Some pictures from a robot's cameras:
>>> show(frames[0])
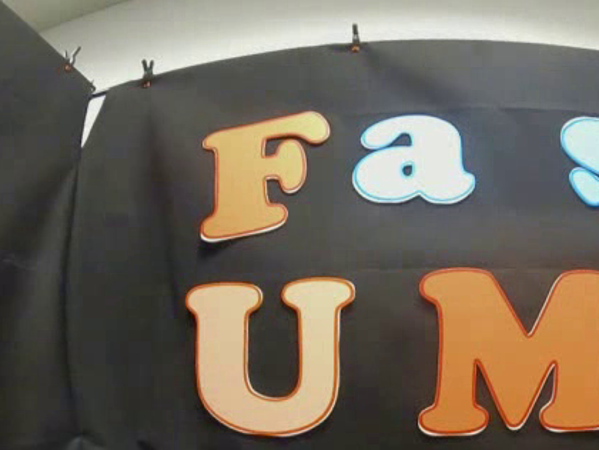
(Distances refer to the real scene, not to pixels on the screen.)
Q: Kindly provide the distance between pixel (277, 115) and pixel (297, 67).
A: ~170 mm
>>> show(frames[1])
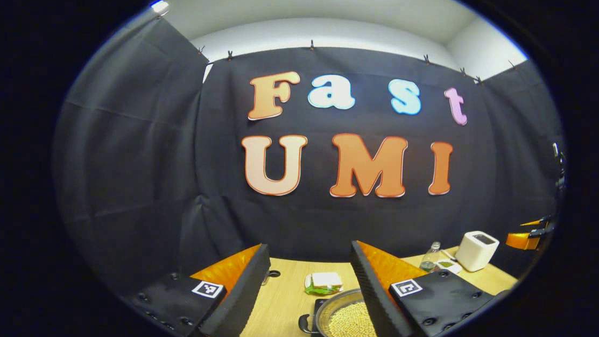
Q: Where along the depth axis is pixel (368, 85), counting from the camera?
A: ~711 mm
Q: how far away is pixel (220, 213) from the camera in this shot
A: ~815 mm
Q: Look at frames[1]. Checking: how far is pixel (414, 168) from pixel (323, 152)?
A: ~433 mm
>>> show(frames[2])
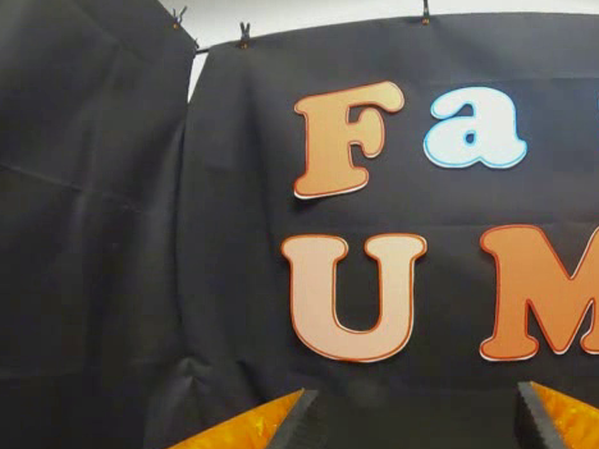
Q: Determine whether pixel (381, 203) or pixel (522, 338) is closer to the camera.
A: pixel (522, 338)
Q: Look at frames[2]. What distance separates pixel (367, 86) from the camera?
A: ~950 mm
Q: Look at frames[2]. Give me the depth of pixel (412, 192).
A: ~838 mm
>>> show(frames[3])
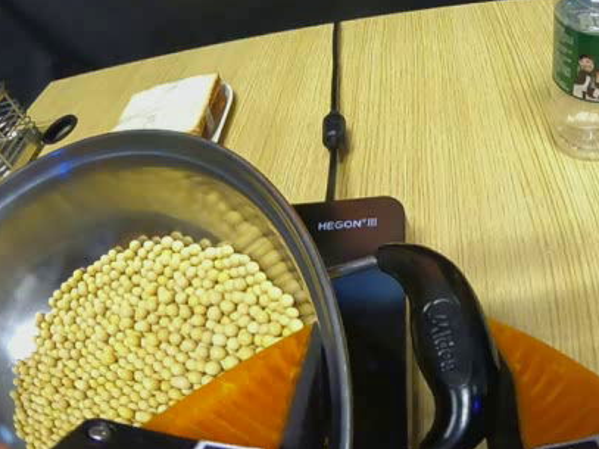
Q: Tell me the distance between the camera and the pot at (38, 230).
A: ~256 mm
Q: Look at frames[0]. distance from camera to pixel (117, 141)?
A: ~1100 mm
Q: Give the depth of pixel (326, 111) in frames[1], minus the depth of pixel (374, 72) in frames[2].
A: -202 mm
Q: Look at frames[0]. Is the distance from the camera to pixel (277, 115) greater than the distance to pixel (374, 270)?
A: yes
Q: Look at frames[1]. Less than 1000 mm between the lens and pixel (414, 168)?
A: yes
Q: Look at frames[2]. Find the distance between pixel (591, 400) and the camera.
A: ~592 mm
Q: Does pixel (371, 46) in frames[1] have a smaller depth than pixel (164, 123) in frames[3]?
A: no
